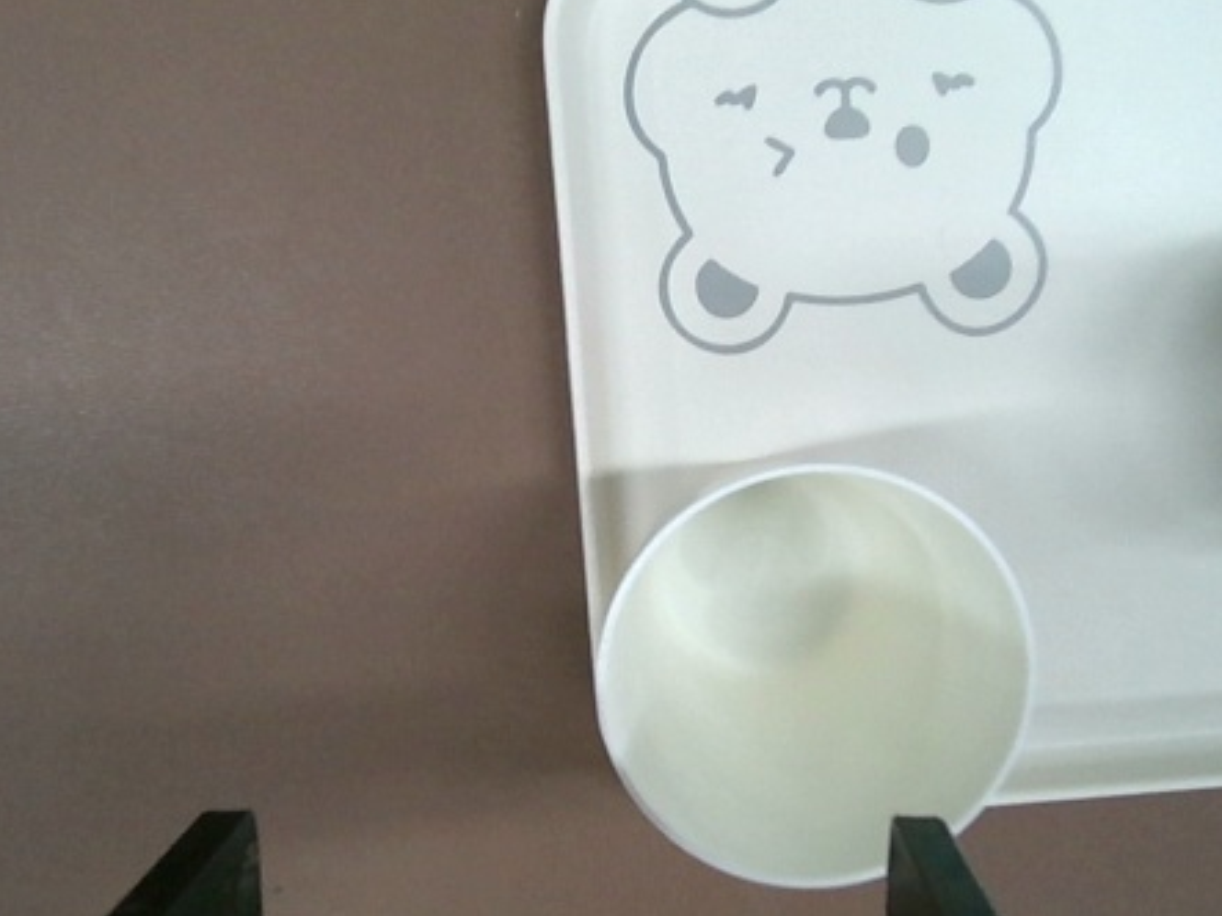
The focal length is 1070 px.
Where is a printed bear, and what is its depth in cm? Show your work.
Position in the image: (837, 125)
Edges: (659, 165), (1036, 137)
Apparent size = √((1036 − 659)² + (165 − 137)²) = 378 px
Physical size ≈ 9.0 cm
Distance from the camera = focal length × physical size ÷ apparent size = 1070 × 9.0 ÷ 378 = 25.5 cm
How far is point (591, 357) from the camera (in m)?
0.26
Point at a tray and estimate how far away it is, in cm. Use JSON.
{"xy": [983, 183], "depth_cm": 25.6}
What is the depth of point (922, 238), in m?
0.26
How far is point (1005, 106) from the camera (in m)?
0.25
